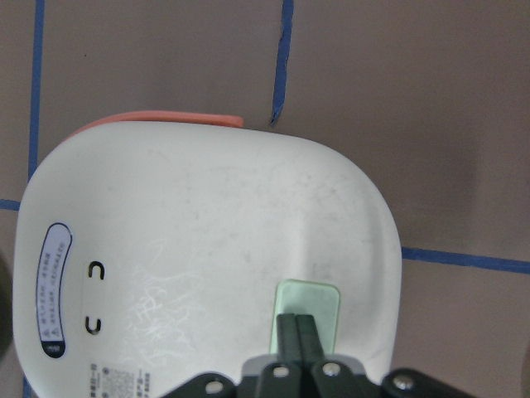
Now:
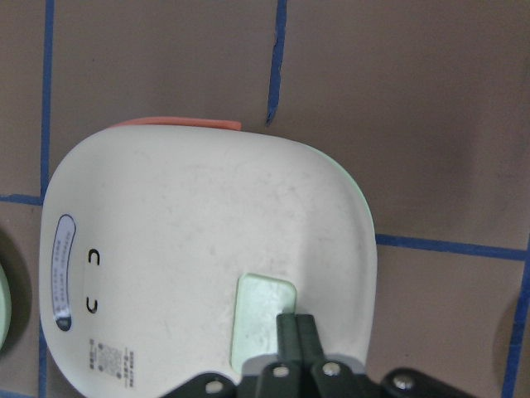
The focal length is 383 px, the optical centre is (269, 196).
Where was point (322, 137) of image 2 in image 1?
[331, 139]
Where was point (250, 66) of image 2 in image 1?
[254, 62]
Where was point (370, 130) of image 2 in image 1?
[384, 132]
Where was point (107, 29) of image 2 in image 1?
[100, 21]
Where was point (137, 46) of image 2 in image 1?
[132, 39]
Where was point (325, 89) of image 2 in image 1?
[335, 86]
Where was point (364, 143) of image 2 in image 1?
[378, 145]
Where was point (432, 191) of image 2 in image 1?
[452, 199]
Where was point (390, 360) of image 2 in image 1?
hidden
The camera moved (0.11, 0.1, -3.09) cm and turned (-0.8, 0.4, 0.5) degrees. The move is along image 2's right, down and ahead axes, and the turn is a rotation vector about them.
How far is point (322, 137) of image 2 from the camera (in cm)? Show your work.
Match in image 1: (331, 139)
Lens distortion: small
Without the rotation = (331, 139) rotated by (0.8, -0.4, -0.5) degrees = (328, 133)
Parallax in x = 328 - 322 = 6 px, too small to triangulate
Depth ≈ 36.2 cm
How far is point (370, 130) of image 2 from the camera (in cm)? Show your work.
Match in image 1: (384, 132)
Lens distortion: small
Without the rotation = (384, 132) rotated by (0.8, -0.4, -0.5) degrees = (381, 126)
Parallax in x = 381 - 370 = 11 px
Pixels from centre = 381 - 269 = 112 px
Depth = (focal length * move right - pixels from centre * move ahead) / parallax = (383 * 0.11 - 112 * (-3.09)) / 11 = (42.13 - (-346.08)) / 11 = 388.21 / 11 = 35.3 cm
